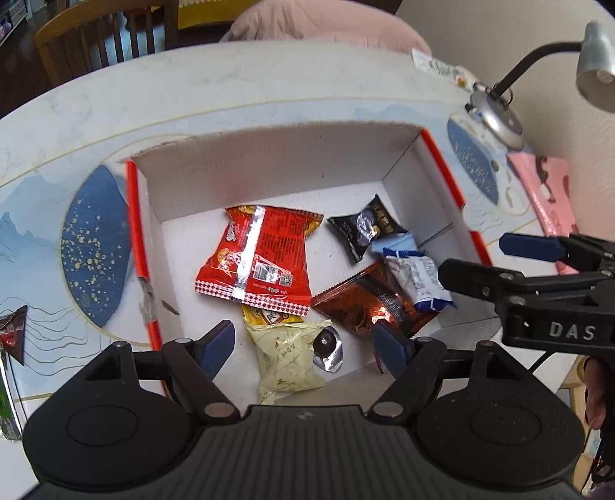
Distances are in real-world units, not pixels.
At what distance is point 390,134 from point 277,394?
0.268 m

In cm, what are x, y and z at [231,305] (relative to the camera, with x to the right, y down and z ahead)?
(-6.9, 4.7, 26.5)

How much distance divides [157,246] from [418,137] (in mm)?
279

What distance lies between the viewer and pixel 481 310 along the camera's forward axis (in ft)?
0.784

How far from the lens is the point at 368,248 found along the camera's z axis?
1.042ft

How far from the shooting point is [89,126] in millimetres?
286

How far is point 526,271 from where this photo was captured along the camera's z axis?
39.0 cm

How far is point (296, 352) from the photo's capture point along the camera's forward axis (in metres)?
0.213

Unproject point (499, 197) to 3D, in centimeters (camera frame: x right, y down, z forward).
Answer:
(35.3, -10.5, 42.7)

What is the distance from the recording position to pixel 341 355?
26.8cm

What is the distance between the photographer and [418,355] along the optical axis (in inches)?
3.46

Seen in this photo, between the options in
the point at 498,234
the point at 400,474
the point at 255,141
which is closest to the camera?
the point at 400,474

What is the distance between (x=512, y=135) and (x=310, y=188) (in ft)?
1.780

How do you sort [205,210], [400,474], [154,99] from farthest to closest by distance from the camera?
1. [154,99]
2. [205,210]
3. [400,474]

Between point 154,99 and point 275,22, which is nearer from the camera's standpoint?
point 154,99

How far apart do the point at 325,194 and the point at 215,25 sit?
184.2cm

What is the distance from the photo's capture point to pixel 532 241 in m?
0.166

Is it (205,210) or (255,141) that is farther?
(205,210)

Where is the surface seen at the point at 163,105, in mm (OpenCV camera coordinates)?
(-194, -208, 323)

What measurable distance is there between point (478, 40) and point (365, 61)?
0.530 metres

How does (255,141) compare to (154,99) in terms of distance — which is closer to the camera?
(255,141)

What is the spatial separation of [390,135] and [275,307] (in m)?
0.200

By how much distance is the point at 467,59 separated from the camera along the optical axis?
655 millimetres
